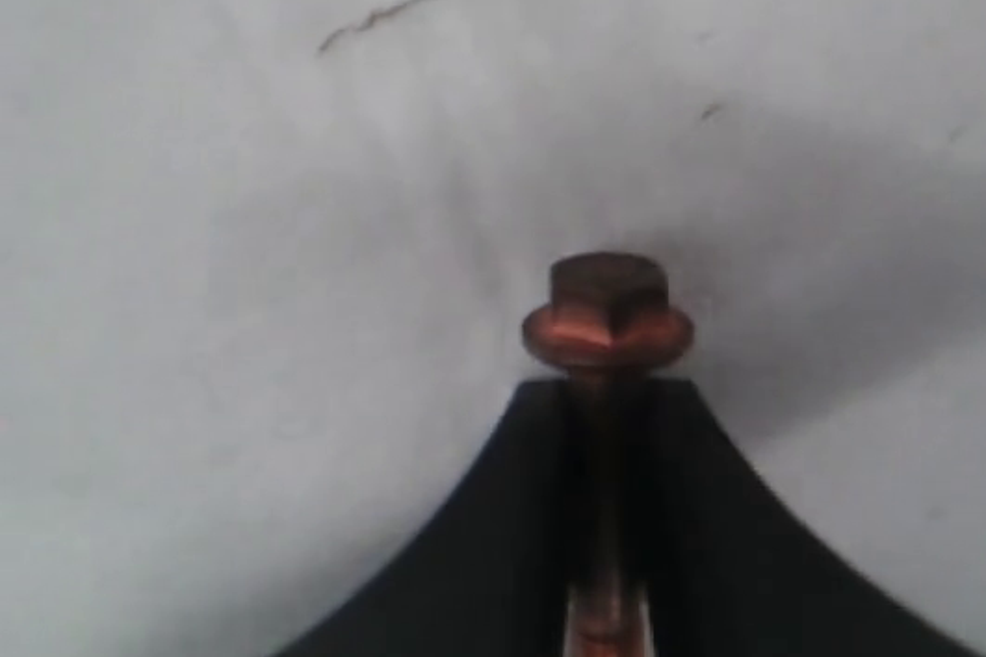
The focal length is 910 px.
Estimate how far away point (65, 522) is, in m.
0.117
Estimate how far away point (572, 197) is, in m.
0.123
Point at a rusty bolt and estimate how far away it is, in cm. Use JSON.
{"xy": [608, 320], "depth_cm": 10.6}
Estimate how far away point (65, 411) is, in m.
0.116
